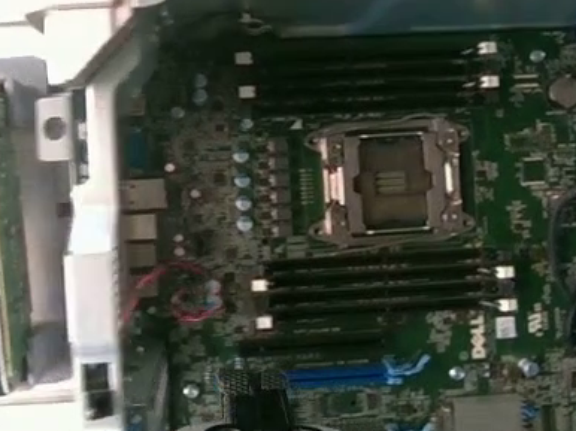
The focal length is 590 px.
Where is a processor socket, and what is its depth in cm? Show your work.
Location: (393, 173)
Edge pixels: (325, 187), (459, 176)
Size in the image = sqrt((459 - 325)^2 + (187 - 176)^2) = 134 px
True size: about 8.3 cm
Depth = focal length * true size / size in the image = 590 * 8.3 / 134 = 36.5 cm
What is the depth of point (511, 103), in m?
0.37
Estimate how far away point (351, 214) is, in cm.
35.5
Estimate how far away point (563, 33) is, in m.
0.37
